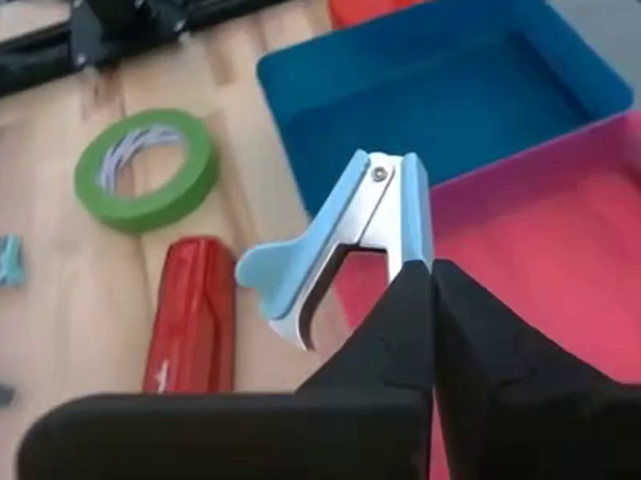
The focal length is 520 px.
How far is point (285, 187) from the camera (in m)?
0.446
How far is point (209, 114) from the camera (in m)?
0.504
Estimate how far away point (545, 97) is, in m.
0.466
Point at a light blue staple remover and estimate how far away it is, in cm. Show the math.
Pixel: (371, 217)
Edge pixels: (262, 309), (426, 183)
Apparent span = √((426 - 262)² + (309 - 183)²) = 207 px
Real span ≈ 5.4 cm
Distance = focal length × real span / apparent span = 520 × 5.4 / 207 = 13.6 cm
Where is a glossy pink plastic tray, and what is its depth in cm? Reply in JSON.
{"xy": [596, 228], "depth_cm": 39.2}
